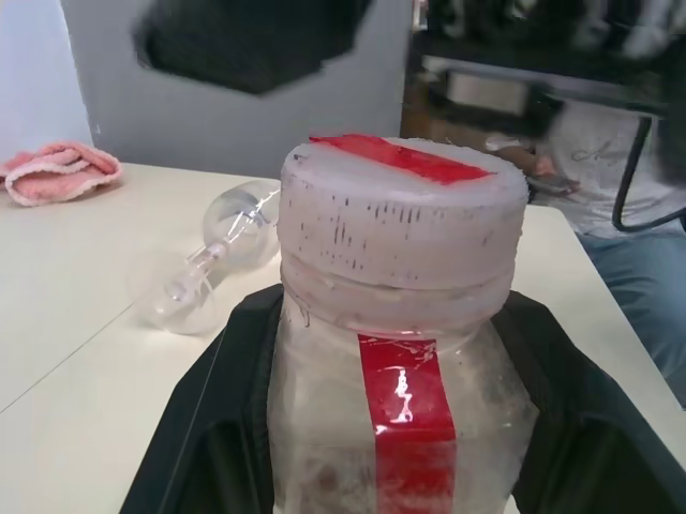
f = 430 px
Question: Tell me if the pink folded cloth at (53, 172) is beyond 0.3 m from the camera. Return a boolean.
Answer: True

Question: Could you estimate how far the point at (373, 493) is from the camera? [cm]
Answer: I'd estimate 6.2 cm.

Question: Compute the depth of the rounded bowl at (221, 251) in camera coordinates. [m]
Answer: Roughly 0.347 m from the viewpoint.

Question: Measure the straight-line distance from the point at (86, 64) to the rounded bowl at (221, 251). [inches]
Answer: I get 24.0 in.

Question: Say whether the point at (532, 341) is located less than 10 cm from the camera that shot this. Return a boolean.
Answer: True

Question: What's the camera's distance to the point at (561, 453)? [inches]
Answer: Looks like 2.4 in.

